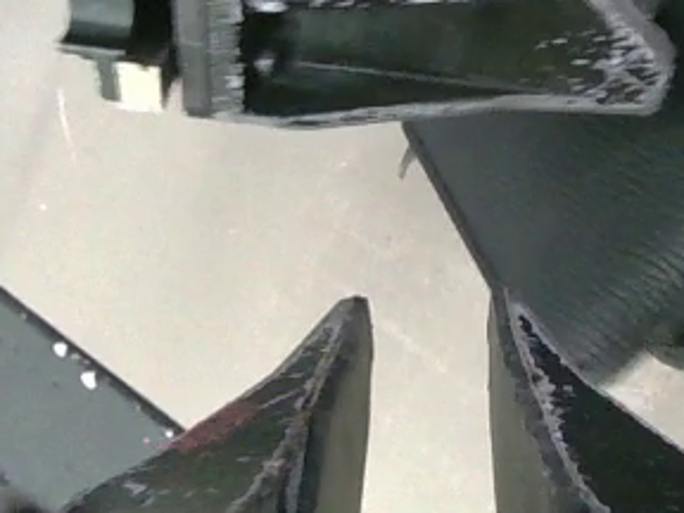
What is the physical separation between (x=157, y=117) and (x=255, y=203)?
4.9cm

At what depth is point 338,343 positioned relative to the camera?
12.2cm

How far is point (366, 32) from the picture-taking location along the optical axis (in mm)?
159

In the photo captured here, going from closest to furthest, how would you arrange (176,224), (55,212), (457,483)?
(457,483)
(176,224)
(55,212)

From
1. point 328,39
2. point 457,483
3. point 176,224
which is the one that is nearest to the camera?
point 328,39

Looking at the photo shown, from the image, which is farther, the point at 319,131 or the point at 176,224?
the point at 176,224

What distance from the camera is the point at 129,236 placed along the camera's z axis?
33.2cm

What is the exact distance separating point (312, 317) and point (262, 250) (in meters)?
0.03

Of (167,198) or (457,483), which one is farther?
(167,198)

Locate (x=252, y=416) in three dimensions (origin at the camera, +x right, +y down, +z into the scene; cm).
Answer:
(-0.9, 1.6, 9.9)

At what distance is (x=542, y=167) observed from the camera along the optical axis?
22.2 cm

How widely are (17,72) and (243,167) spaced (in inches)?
4.25

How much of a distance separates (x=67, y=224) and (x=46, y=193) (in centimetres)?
1.5

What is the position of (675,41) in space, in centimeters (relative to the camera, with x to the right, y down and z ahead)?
(7.6, -4.9, 20.3)

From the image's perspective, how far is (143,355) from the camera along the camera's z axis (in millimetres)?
333

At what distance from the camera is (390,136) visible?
0.900 feet

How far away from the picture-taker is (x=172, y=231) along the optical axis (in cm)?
32.2

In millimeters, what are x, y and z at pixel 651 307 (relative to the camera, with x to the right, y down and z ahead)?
(69, 11, 201)

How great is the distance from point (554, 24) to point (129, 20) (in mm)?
70

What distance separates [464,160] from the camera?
24.1 cm

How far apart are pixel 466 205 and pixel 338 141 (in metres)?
0.06

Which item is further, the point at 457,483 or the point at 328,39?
the point at 457,483

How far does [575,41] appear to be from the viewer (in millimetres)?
159
